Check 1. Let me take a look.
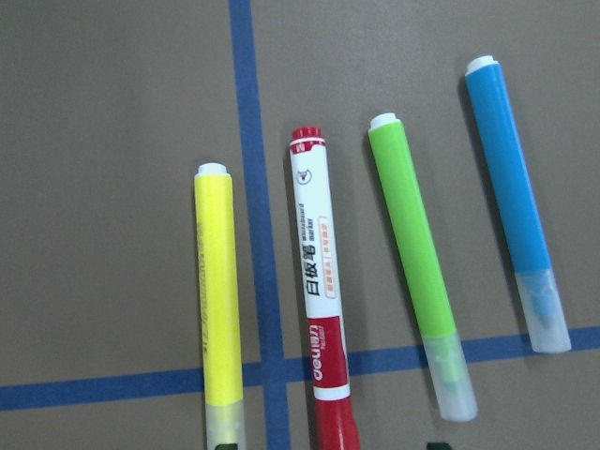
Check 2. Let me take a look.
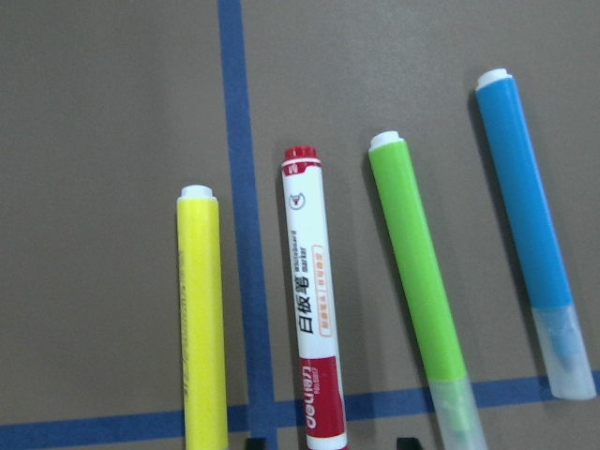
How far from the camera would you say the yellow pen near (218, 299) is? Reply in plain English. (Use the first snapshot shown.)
Along the camera's viewing axis, the yellow pen near (218, 299) is 0.177 metres out.
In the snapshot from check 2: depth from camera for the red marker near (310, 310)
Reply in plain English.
The red marker near (310, 310) has a depth from the camera of 0.162 metres.
